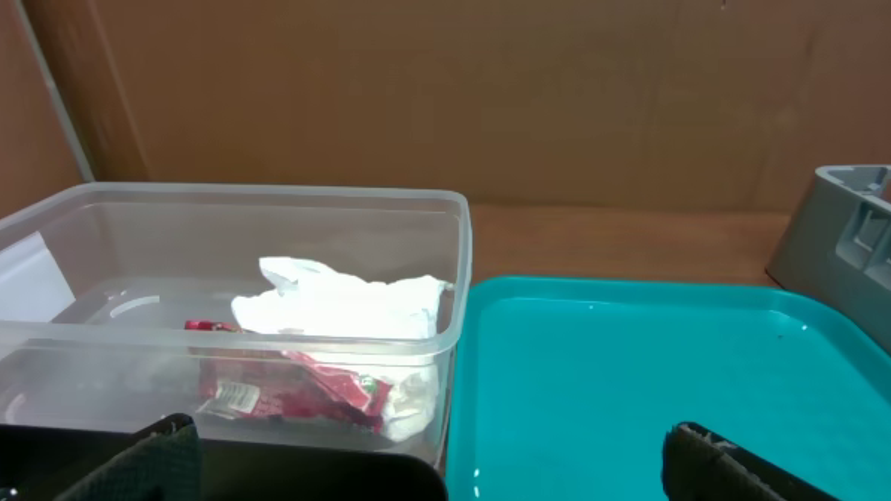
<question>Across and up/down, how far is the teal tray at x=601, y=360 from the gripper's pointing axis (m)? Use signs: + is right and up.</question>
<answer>[0.123, -0.146]</answer>
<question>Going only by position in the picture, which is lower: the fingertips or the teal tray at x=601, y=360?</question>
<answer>the fingertips</answer>
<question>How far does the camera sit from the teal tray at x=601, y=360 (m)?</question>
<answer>0.359</answer>
